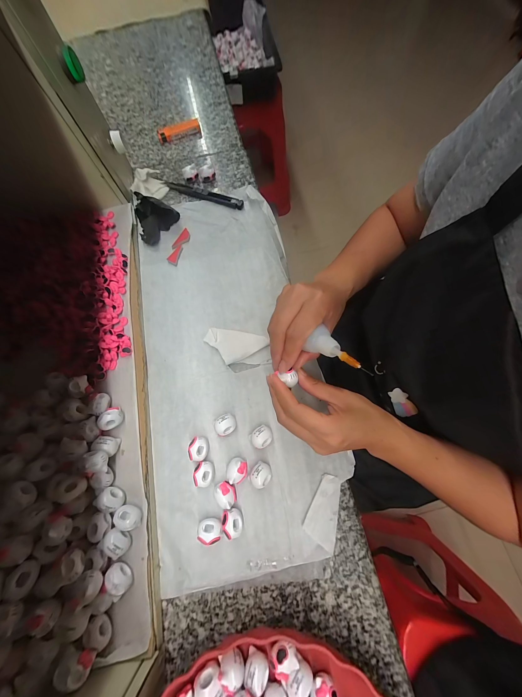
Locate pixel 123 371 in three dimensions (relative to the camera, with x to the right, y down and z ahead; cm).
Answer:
(-17.3, 2.9, 30.0)

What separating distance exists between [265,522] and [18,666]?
225mm

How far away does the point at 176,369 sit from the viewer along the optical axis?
0.310 meters

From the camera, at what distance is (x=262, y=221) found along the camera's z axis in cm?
37.3

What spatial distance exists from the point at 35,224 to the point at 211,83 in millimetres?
461

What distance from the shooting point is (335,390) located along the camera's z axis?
0.223 metres

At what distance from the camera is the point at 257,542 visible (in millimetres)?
253

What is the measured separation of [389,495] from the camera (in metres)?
0.380

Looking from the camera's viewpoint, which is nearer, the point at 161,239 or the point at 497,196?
the point at 497,196

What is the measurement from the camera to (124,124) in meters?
0.462

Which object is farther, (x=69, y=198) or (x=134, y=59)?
(x=134, y=59)

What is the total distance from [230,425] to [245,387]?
0.167 feet

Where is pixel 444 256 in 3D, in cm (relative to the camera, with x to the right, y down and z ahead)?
(16.4, -8.2, 21.3)

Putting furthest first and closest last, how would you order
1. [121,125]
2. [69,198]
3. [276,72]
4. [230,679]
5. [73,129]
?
[276,72]
[121,125]
[69,198]
[73,129]
[230,679]

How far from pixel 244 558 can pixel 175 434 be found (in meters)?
0.149

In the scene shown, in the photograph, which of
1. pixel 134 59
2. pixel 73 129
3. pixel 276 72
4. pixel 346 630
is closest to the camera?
pixel 346 630

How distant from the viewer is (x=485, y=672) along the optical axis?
0.399 meters

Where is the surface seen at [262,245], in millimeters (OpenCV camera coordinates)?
(2, -156, 364)

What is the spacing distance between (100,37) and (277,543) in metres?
0.988

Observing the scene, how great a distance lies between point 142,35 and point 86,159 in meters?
0.510

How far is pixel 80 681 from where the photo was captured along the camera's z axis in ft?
0.636

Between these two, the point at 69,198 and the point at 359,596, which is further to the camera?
the point at 69,198

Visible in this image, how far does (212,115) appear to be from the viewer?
1.540ft
